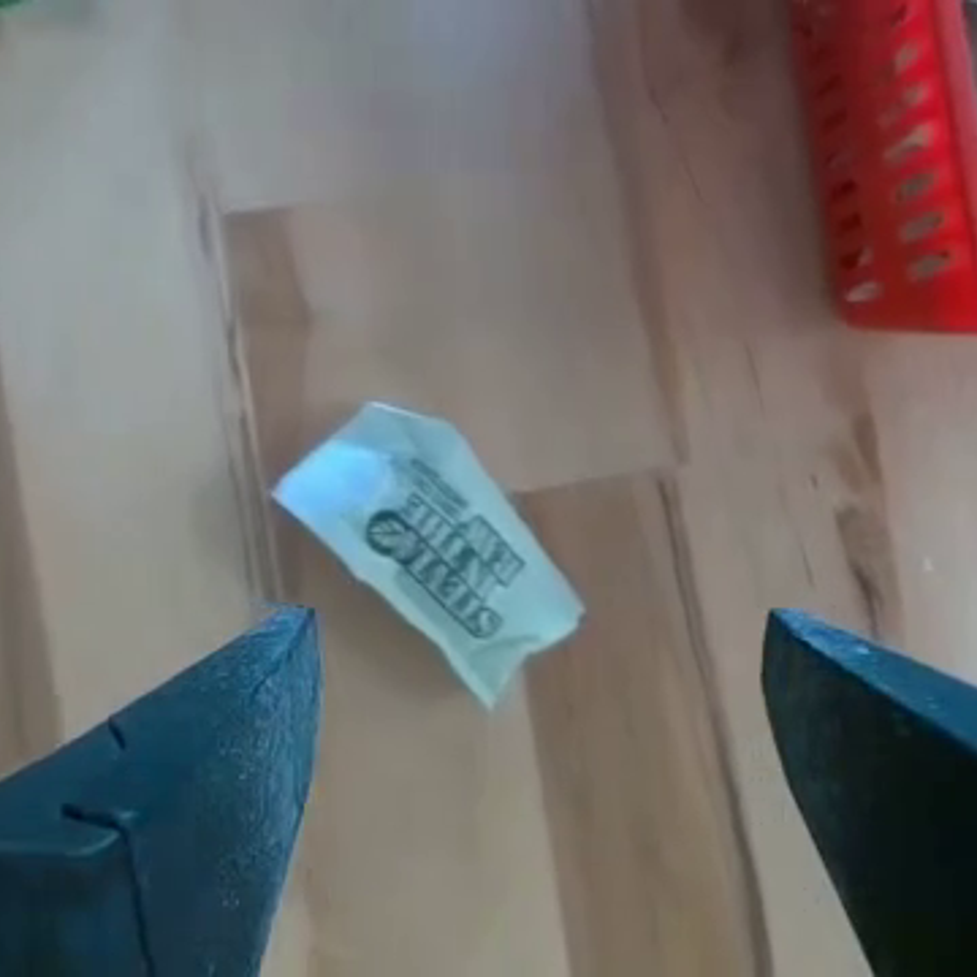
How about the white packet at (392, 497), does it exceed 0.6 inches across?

Yes

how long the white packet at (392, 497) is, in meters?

Approximately 0.060 meters.

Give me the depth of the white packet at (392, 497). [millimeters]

167 millimeters, roughly.

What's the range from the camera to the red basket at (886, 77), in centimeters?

Its depth is about 15.9 centimeters.

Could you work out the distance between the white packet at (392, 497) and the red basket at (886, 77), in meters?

0.118 meters or so.

